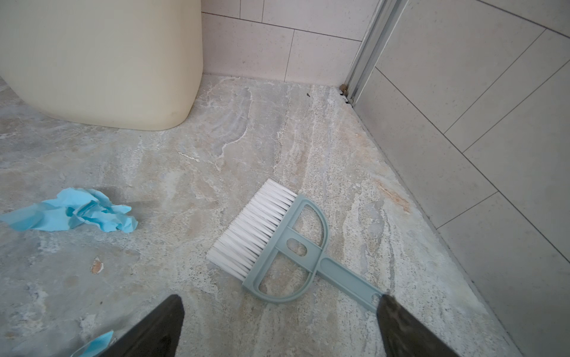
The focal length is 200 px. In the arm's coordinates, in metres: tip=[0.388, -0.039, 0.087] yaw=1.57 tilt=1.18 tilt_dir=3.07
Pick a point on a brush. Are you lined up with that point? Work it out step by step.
Brush: at (256, 236)
Spot straight below the gripper: (256, 333)
Gap right in the image ≈ -0.004 m
Gap up in the image ≈ 0.073 m
Image right, in the arm's axes = (cos(yaw), sin(yaw)) = (cos(1.57), sin(1.57)) = (0.001, 1.000)
Image up, in the arm's axes = (-sin(yaw), cos(yaw)) = (-1.000, 0.001)
Move = gap right * image right + gap up * image up = -0.004 * (0.001, 1.000) + 0.073 * (-1.000, 0.001) = (-0.073, -0.004) m
Goal = tip + move = (0.388, -0.039) + (-0.073, -0.004) = (0.315, -0.043) m
Length of the move = sqrt((-0.073)^2 + (-0.004)^2) = 0.073 m
Lined up (within 0.02 m)? 0.073 >= 0.02, so no
